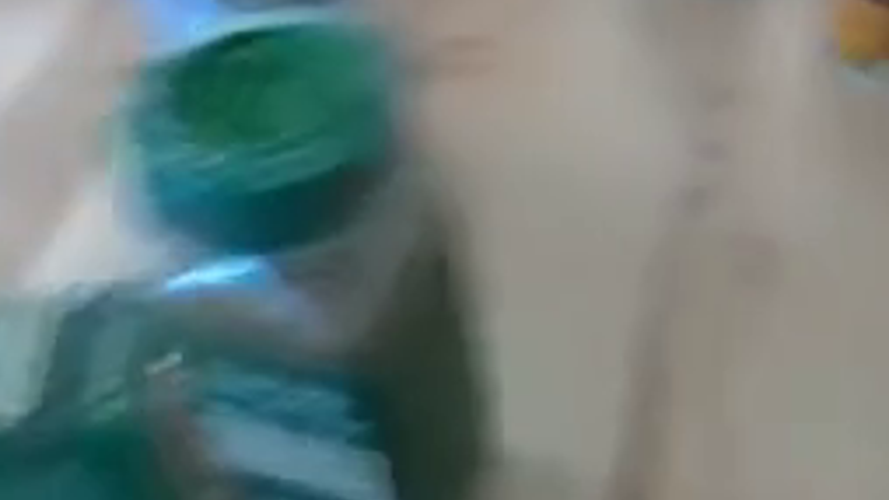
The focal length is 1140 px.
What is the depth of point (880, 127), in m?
0.31
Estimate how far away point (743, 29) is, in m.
0.35
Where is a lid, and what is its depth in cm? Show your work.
Location: (260, 113)
Edges: (135, 147), (389, 126)
Span in the image = √((389 − 135)² + (147 − 126)²) = 255 px
Physical span ≈ 3.7 cm
Depth = focal length × physical span ÷ span in the image = 1140 × 3.7 ÷ 255 = 16.5 cm
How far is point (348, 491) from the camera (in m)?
0.21
